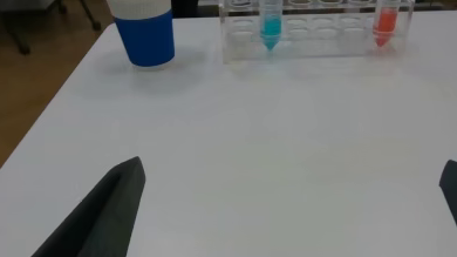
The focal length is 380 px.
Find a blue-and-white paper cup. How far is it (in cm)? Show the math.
Position in the image: (150, 39)
Edges: (117, 26), (171, 22)
Apparent size = sqrt((171 - 117)^2 + (26 - 22)^2) = 54 px
True size ≈ 6.2 cm
Distance = focal length * true size / apparent size = 380 * 6.2 / 54 = 43.6 cm
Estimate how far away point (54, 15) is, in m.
2.732
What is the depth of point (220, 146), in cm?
36.8
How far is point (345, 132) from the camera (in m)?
0.381
